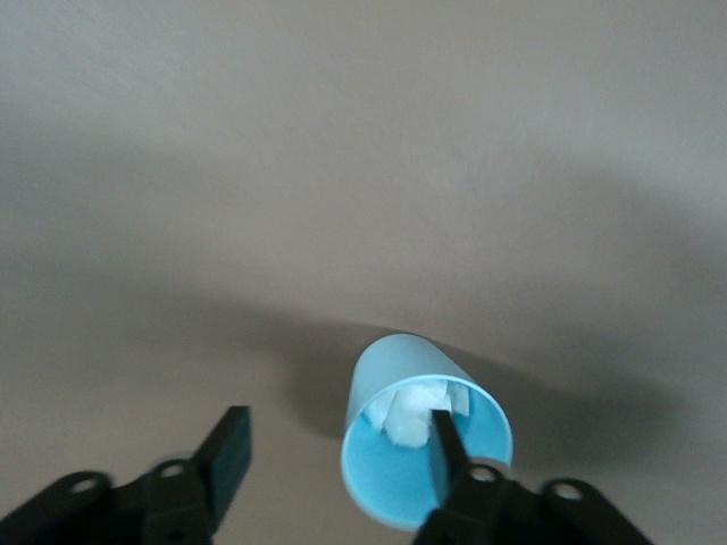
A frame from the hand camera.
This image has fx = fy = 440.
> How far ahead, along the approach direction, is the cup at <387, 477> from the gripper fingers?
approx. 0.045 metres
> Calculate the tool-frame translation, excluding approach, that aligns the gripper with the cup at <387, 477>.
0.020 metres right and 0.039 metres down
